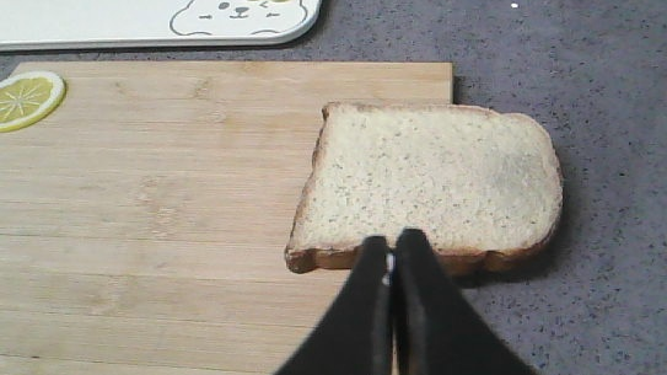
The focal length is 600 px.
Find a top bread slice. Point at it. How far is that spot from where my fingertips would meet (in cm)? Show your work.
Where the fingertips would meet: pixel (404, 279), depth ~ 11.7 cm
Top bread slice: pixel (464, 173), depth ~ 32.8 cm
Ahead = object depth - fingertip depth = 32.8 - 11.7 = 21.1 cm
Right of the fingertips ~ 3.8 cm
Down from the fingertips ~ 0.1 cm
Straight-line distance = sqrt(ahead**2 + right**2 + down**2) = sqrt(21.1**2 + 3.8**2 + 0.1**2) = 21.4 cm
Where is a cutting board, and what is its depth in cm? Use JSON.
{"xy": [151, 299], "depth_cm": 30.8}
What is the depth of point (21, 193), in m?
0.364
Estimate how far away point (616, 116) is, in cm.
39.3
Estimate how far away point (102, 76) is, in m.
0.438
